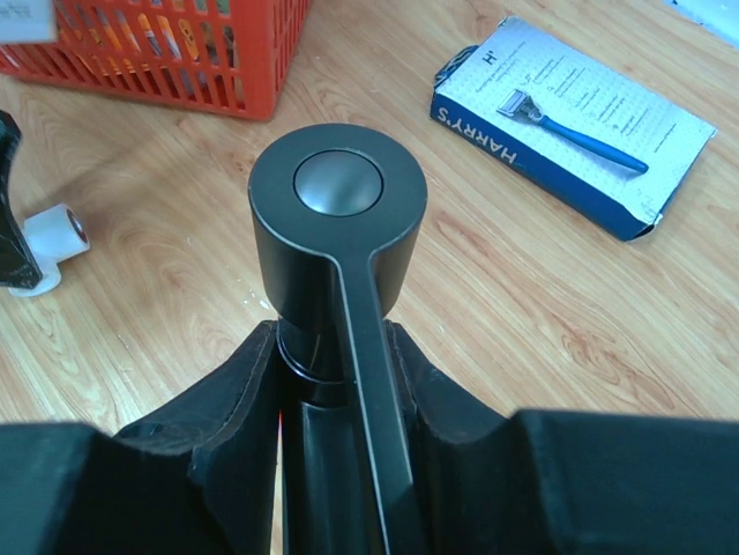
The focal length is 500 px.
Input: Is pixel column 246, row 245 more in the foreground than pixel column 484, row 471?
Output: no
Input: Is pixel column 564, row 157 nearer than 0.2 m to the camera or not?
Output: no
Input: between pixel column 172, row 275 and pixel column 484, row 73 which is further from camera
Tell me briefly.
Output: Pixel column 484, row 73 sits farther back.
